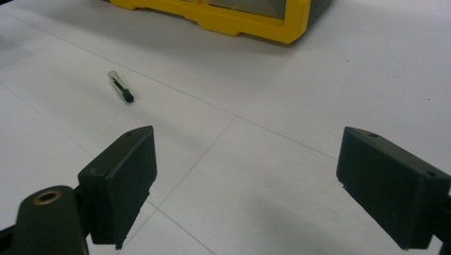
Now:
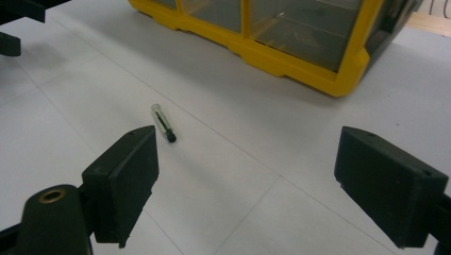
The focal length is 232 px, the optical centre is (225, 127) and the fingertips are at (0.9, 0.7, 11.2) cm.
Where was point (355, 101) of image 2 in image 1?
[308, 47]
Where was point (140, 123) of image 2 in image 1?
[98, 91]
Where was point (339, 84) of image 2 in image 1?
[288, 29]
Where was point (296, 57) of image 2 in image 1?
[247, 13]
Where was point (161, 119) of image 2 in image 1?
[118, 83]
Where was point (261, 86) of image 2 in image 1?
[218, 46]
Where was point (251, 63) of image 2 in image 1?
[207, 27]
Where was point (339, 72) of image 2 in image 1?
[286, 17]
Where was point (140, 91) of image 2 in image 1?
[98, 64]
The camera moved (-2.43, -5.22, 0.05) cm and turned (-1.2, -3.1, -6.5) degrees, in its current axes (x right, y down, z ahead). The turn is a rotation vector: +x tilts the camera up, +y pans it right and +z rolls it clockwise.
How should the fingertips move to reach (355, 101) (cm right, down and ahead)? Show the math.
Match in image 1: (308, 47)
Lens distortion: small
With the camera's turn undone = (308, 47) rotated by (1.2, 3.1, 6.5) degrees = (332, 51)
Shift in y = 51 − 101 = -50 px
Pixels from centre = 51 − 127 = -76 px
Depth = (focal length × move down − pixels from centre × move ahead) ÷ shift = (232 × (-5.22) − (-76) × 0.05) ÷ (-50) = (-1211.04 − (-3.8)) ÷ (-50) = -1207.24 ÷ (-50) = 24.1 cm
Right of the camera = (x − centre x) × depth ÷ focal length = (355 − 225) × 24.1 ÷ 232 = 13.5 cm
Down from the camera = (y − centre y) × depth ÷ focal length = (101 − 127) × 24.1 ÷ 232 = -2.7 cm
From the fingertips = (right, down, depth) − fingertips = (13.5, -2.7, 24.1) − (0.9, 0.7, 11.2) = (12.6, -3.4, 12.9) cm
Would the fingertips close on that exact spot? no
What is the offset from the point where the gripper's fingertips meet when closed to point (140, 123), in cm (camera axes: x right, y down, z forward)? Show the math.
Match in image 1: (98, 91)
Lens distortion: small
With the camera's turn undone = (98, 91) rotated by (1.2, 3.1, 6.5) degrees = (118, 74)
Shift in y = 74 − 123 = -49 px
Pixels from centre = 74 − 127 = -53 px
Depth = (focal length × move down − pixels from centre × move ahead) ÷ shift = (232 × (-5.22) − (-53) × 0.05) ÷ (-49) = (-1211.04 − (-2.65)) ÷ (-49) = -1208.39 ÷ (-49) = 24.7 cm
Right of the camera = (x − centre x) × depth ÷ focal length = (140 − 225) × 24.7 ÷ 232 = -9.0 cm
Down from the camera = (y − centre y) × depth ÷ focal length = (123 − 127) × 24.7 ÷ 232 = -0.4 cm
From the fingertips = (right, down, depth) − fingertips = (-9.0, -0.4, 24.7) − (0.9, 0.7, 11.2) = (-9.9, -1.1, 13.5) cm
Would the fingertips close on that exact spot? no
